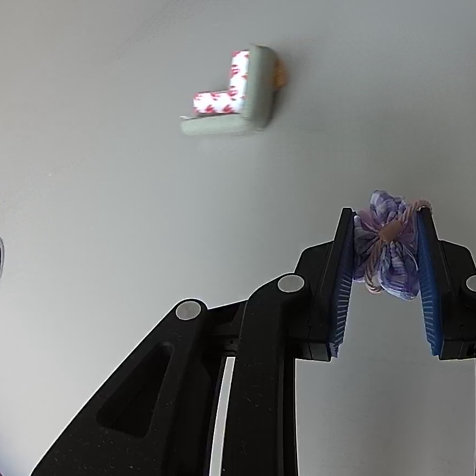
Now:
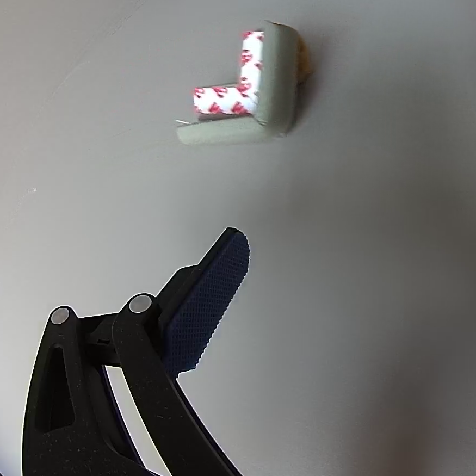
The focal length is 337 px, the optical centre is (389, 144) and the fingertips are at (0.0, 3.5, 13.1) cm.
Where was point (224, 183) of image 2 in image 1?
[213, 168]
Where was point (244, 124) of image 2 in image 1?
[232, 120]
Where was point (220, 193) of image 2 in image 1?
[207, 177]
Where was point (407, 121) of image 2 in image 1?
[360, 124]
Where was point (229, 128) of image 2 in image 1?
[220, 122]
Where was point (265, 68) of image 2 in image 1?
[249, 79]
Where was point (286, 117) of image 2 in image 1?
[264, 116]
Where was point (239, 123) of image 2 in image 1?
[228, 119]
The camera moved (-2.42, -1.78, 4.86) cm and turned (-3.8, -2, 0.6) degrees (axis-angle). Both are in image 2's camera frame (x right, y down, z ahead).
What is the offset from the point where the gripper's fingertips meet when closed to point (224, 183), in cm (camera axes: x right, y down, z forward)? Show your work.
Same point in image 1: (213, 168)
Lens distortion: large, but it mostly cancels out here
Corrected for the turn = (213, 168) rotated by (3.8, 2, -0.6) degrees = (228, 147)
Shift in y = 147 − 183 = -36 px
Pixels from centre = 147 − 144 = 3 px
Depth = (focal length × move down − pixels from centre × move ahead) ÷ shift = (337 × (-1.78) − 3 × 4.86) ÷ (-36) = (-599.86 − 14.58) ÷ (-36) = -614.44 ÷ (-36) = 17.1 cm
Right of the camera ≈ -9.2 cm
Down from the camera ≈ 2.1 cm
From the fingertips = (right, down, depth) − fingertips = (-9.2, 2.1, 17.1) − (0.0, 3.5, 13.1) = (-9.2, -1.4, 4.0) cm
Between the fingers? no
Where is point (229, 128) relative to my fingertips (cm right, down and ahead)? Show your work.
Same point in image 1: (220, 122)
Lens distortion: large, but it mostly cancels out here
Corrected for the turn = (220, 122) rotated by (3.8, 2, -0.6) degrees = (233, 102)
Shift in y = 102 − 128 = -26 px
Pixels from centre = 102 − 144 = -42 px
Depth = (focal length × move down − pixels from centre × move ahead) ÷ shift = (337 × (-1.78) − (-42) × 4.86) ÷ (-26) = (-599.86 − (-204.12)) ÷ (-26) = -395.74 ÷ (-26) = 15.2 cm
Right of the camera ≈ -7.8 cm
Down from the camera ≈ -0.8 cm
From the fingertips = (right, down, depth) − fingertips = (-7.8, -0.8, 15.2) − (0.0, 3.5, 13.1) = (-7.8, -4.3, 2.1) cm
Between the fingers? no
